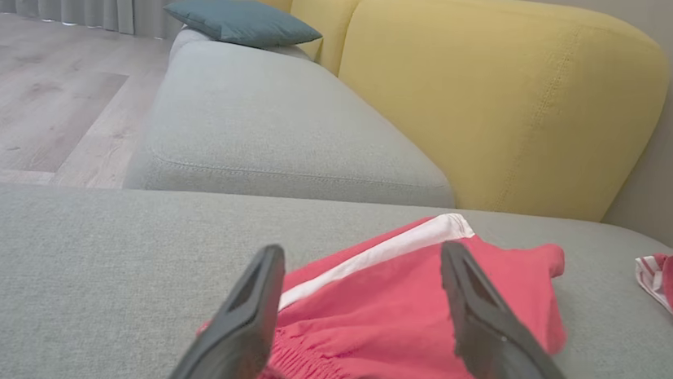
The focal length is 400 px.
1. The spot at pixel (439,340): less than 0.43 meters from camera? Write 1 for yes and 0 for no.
1
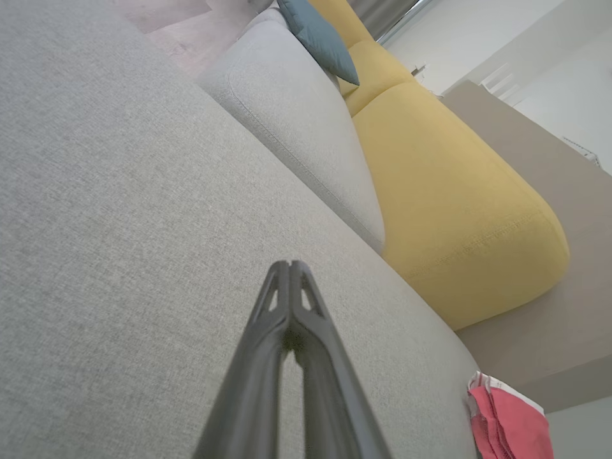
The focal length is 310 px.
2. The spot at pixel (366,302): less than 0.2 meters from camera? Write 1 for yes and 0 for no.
0
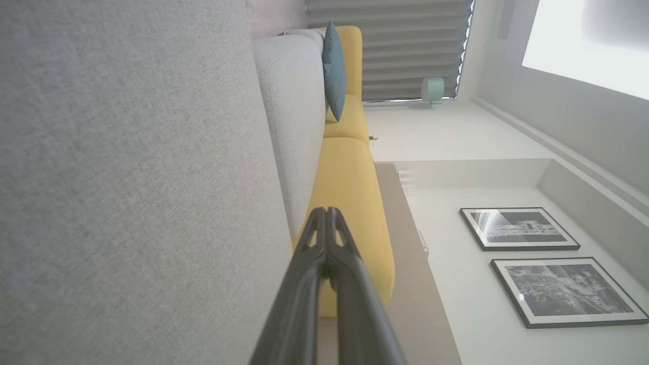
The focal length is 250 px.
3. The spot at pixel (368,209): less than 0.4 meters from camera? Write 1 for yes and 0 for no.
0
